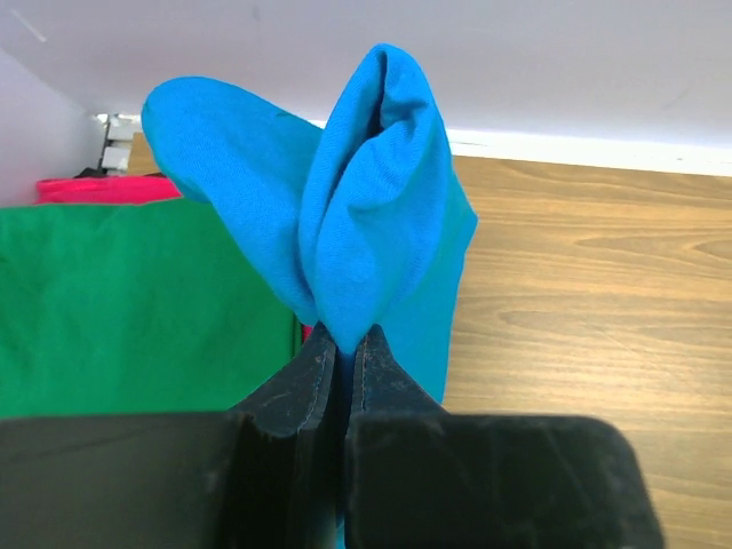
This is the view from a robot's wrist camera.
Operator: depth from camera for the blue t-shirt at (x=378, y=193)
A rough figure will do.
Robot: 122 mm
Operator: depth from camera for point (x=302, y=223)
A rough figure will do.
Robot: 122 mm
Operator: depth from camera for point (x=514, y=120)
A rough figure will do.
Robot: 371 mm
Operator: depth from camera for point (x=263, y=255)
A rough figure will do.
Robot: 130 mm
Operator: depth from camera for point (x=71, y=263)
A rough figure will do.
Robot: 313 mm
